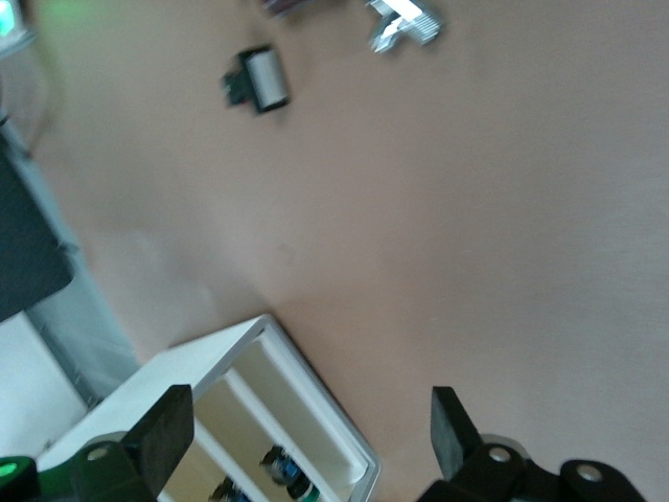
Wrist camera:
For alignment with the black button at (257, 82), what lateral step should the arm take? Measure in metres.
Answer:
0.055 to the left
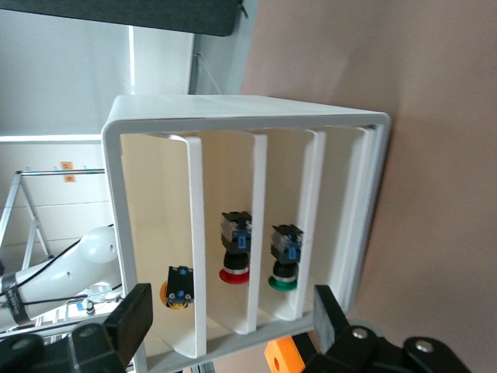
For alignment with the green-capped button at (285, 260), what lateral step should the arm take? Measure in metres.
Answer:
0.051 to the right
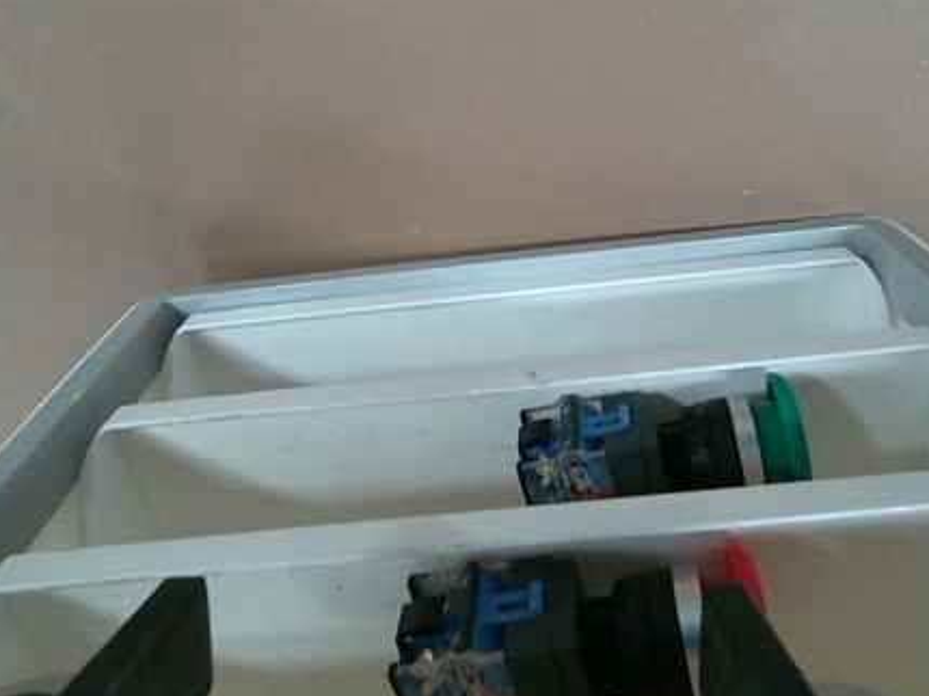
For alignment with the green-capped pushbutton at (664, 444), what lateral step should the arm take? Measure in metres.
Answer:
0.053 to the right
